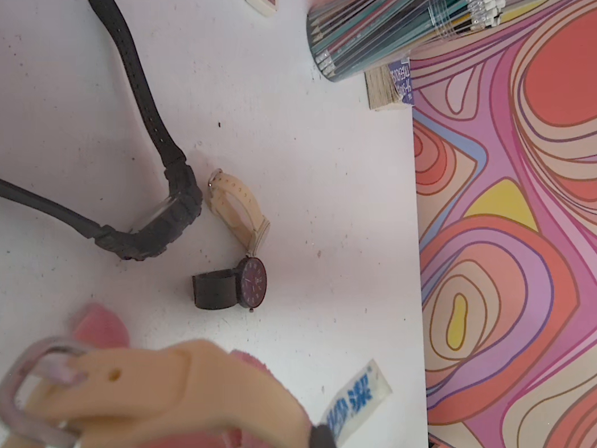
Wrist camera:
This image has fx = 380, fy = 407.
What's the distance from my viewpoint to the point at <498, 0>? 35.1 cm
What's the distance from my viewpoint to the point at <425, 318>? 71.9 cm
What's the distance from my viewpoint to the point at <330, 298>? 43.6 cm
What's the distance from my viewpoint to the point at <243, 216>? 30.7 cm
What's the distance from my viewpoint to the point at <566, 138>? 60.2 cm
